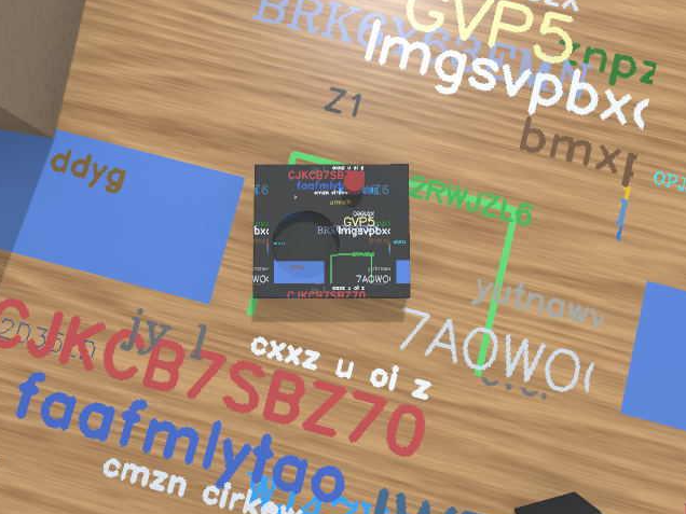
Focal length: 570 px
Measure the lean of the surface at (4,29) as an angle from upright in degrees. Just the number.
0
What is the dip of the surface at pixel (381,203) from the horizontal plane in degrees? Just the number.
0
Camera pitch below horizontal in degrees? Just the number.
85
